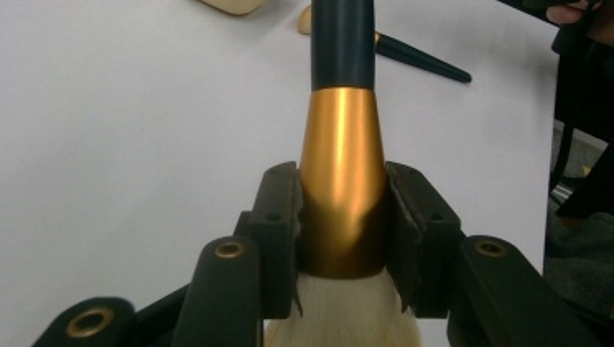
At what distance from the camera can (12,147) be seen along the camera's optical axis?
204 mm

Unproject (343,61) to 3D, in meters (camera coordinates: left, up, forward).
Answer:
(-0.008, 0.025, 0.081)

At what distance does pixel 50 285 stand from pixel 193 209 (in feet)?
0.25

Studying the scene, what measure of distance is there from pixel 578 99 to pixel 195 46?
16.73 inches

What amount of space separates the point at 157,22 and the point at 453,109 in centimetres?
27.0

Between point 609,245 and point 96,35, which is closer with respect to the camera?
point 96,35

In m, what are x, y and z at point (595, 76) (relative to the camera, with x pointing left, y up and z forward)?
(-0.317, 0.107, 0.390)

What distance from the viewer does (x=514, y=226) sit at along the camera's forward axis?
252 millimetres

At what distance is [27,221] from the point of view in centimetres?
18.2

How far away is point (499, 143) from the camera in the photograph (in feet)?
1.00

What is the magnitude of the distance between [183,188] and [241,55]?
0.459 ft

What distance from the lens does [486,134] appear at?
308mm

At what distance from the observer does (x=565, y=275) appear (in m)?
0.28

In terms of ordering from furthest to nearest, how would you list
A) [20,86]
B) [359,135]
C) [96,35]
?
[96,35]
[20,86]
[359,135]

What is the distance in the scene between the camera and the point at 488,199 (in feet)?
0.86

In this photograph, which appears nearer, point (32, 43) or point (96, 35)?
point (32, 43)

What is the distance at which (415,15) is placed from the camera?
1.343 feet

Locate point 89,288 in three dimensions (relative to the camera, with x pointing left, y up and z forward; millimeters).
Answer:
(104, -55, 170)

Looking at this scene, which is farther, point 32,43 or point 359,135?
point 32,43

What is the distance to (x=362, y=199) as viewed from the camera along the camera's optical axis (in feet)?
0.26

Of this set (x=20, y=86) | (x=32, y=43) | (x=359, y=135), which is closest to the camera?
(x=359, y=135)

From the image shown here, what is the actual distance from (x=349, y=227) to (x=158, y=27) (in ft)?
0.95

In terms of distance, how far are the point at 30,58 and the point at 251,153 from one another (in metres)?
0.17
